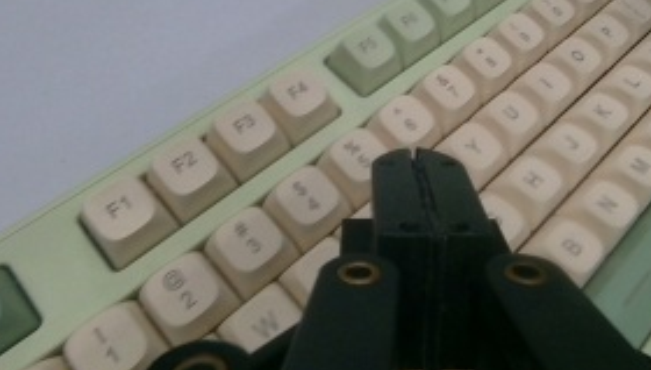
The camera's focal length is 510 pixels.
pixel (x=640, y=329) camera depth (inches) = 4.7
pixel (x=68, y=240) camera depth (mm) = 134
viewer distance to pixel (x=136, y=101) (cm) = 19.6
